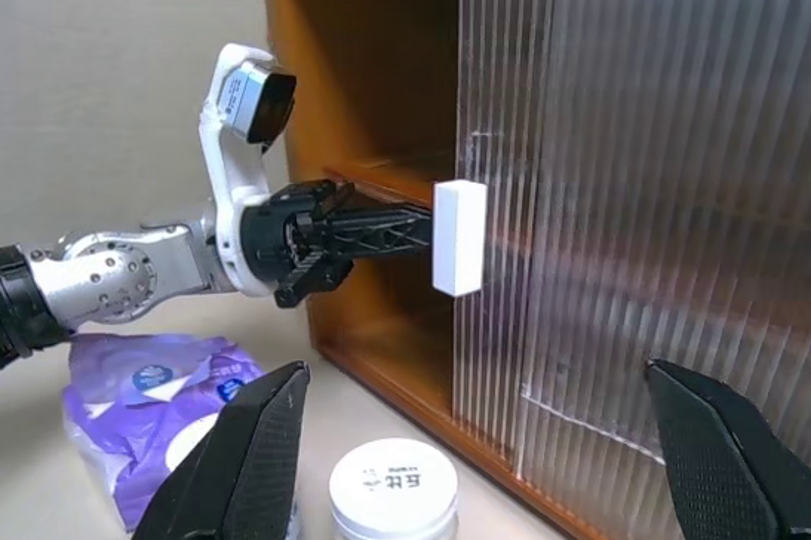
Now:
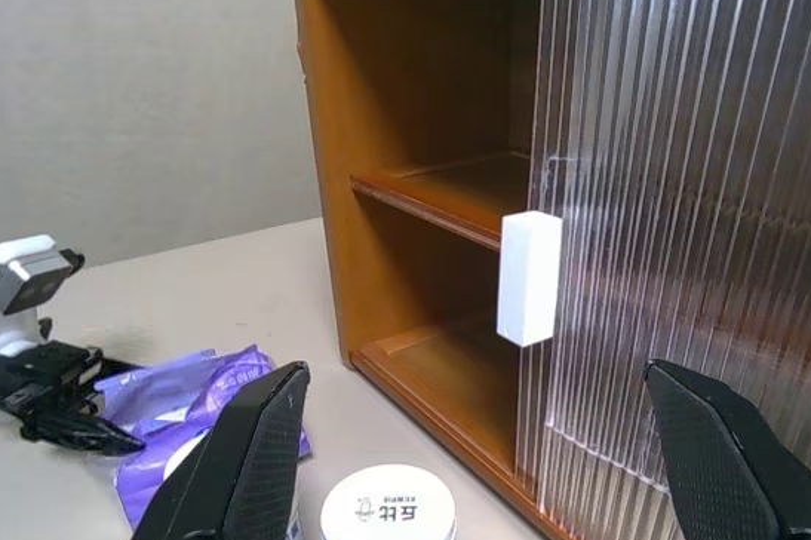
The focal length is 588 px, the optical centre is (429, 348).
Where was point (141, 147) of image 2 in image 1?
[76, 138]
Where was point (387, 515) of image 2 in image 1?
[393, 484]
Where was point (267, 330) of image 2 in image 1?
[232, 321]
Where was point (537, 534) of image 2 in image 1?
[514, 500]
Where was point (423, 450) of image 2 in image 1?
[401, 432]
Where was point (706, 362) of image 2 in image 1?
[674, 332]
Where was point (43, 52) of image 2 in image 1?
out of view
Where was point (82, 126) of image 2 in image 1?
[10, 116]
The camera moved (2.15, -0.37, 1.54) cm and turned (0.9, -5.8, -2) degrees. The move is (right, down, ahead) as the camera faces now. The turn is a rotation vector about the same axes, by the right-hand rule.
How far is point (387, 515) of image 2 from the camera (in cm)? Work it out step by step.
Same point in image 1: (393, 484)
Lens distortion: small
Corrected for the turn = (393, 484) rotated by (-0.9, 5.8, 2) degrees = (448, 493)
Parallax in x = 448 - 387 = 61 px
Pixels from centre = 448 - 429 = 19 px
Depth = (focal length * move right - pixels from centre * move ahead) / parallax = (588 * 2.15 - 19 * 1.54) / 61 = (1264.2 - 29.26) / 61 = 1234.94 / 61 = 20.2 cm
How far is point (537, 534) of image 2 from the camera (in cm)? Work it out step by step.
Same point in image 1: (514, 500)
Lens distortion: small
Corrected for the turn = (514, 500) rotated by (-0.9, 5.8, 2) degrees = (571, 517)
Parallax in x = 571 - 537 = 34 px
Pixels from centre = 571 - 429 = 142 px
Depth = (focal length * move right - pixels from centre * move ahead) / parallax = (588 * 2.15 - 142 * 1.54) / 34 = (1264.2 - 218.68) / 34 = 1045.52 / 34 = 30.8 cm
